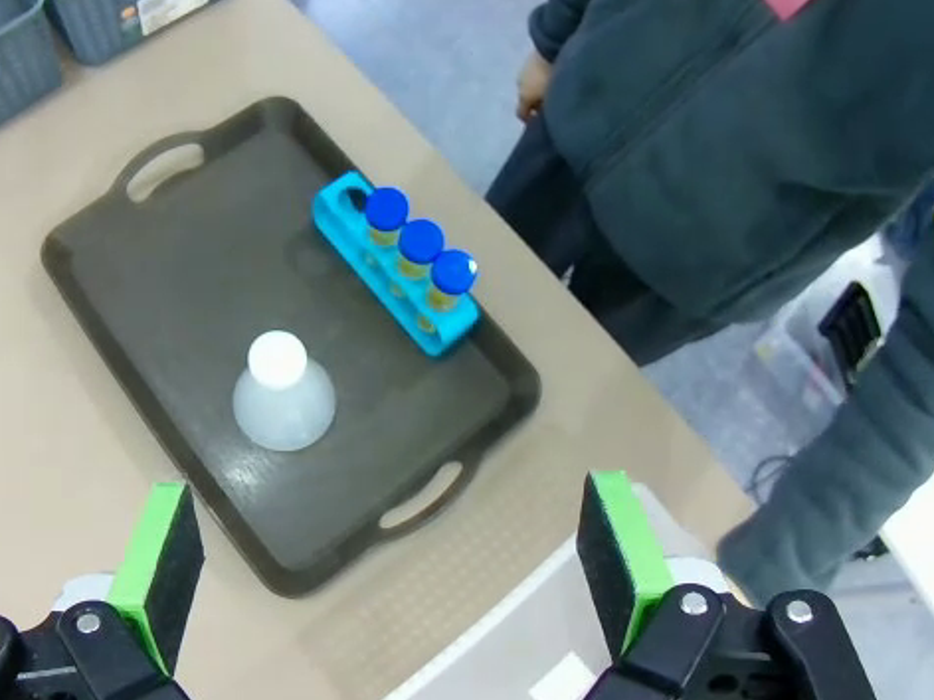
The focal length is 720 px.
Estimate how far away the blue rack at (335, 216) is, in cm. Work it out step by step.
True span ~ 17.2 cm
Edges: (324, 187), (459, 337)
Span in the image = sqrt((459 - 324)**2 + (337 - 187)**2) = 202 px
Distance from the camera = focal length * true span / span in the image = 720 * 17.2 / 202 = 61.3 cm
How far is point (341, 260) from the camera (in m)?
0.649
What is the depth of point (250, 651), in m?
0.521
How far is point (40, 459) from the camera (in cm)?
56.1
